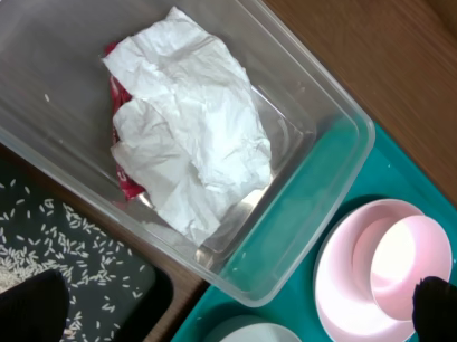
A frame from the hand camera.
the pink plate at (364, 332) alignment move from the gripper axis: right: 14.9 cm, down: 30.8 cm
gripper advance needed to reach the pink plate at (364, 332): 23.4 cm
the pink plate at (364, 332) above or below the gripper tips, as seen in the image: below
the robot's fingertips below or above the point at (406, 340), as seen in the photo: above
